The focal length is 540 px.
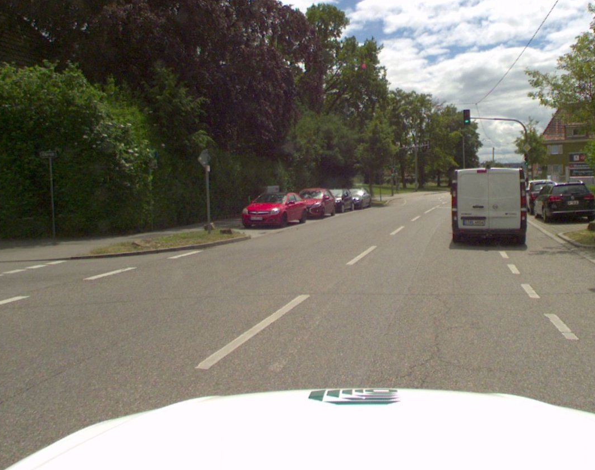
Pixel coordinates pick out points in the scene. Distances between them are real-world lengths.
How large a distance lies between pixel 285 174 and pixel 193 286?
81.6ft

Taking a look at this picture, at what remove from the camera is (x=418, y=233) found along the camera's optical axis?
16.4 meters

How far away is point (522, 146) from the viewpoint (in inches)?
1366

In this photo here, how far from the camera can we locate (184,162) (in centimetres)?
2323

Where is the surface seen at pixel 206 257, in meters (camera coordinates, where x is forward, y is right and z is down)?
(13.13, -2.07, 0.49)

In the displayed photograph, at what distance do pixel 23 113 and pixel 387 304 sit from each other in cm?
1591

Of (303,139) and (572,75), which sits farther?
(303,139)

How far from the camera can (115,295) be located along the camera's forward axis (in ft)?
28.7

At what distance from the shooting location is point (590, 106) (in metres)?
13.0

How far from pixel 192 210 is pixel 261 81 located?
23.9ft

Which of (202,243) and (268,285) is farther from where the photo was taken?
(202,243)

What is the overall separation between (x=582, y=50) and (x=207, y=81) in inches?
658

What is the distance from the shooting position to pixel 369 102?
56.5m

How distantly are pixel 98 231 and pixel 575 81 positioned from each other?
1578cm

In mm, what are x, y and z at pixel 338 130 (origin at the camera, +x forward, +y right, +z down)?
(42208, 3382, -8119)

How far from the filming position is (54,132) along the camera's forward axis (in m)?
18.5

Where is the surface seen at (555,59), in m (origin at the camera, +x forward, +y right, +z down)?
(13.38, 6.82, -4.53)

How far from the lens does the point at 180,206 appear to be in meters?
22.5

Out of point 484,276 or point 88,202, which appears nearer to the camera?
point 484,276

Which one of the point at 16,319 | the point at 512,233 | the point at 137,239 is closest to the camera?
the point at 16,319

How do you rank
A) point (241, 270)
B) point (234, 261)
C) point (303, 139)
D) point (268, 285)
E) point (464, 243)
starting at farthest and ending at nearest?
1. point (303, 139)
2. point (464, 243)
3. point (234, 261)
4. point (241, 270)
5. point (268, 285)

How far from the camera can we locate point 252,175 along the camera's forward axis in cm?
2938

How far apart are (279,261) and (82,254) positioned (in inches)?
240
